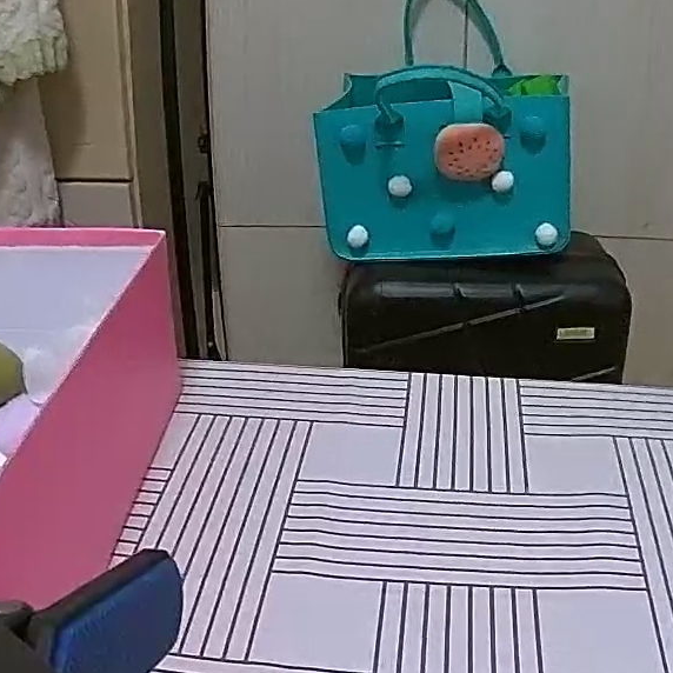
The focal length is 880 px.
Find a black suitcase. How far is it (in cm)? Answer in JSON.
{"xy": [488, 312], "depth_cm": 104.8}
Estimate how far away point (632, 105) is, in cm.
115.1
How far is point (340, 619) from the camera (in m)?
0.386
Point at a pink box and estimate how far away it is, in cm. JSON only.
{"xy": [35, 488], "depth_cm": 31.7}
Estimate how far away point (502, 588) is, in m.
0.409
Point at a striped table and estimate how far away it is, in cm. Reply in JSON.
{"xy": [459, 524], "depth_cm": 45.1}
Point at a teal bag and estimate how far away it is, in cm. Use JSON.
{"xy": [444, 177], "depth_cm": 102.3}
